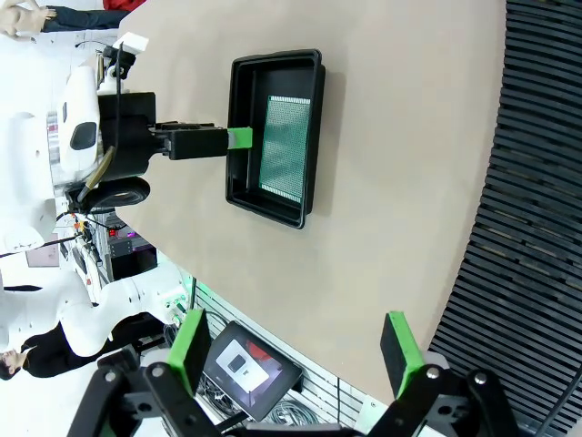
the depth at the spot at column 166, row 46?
About 21 inches
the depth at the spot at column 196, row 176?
About 21 inches
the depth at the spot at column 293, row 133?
About 15 inches
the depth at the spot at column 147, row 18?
About 23 inches
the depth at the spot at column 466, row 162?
About 10 inches
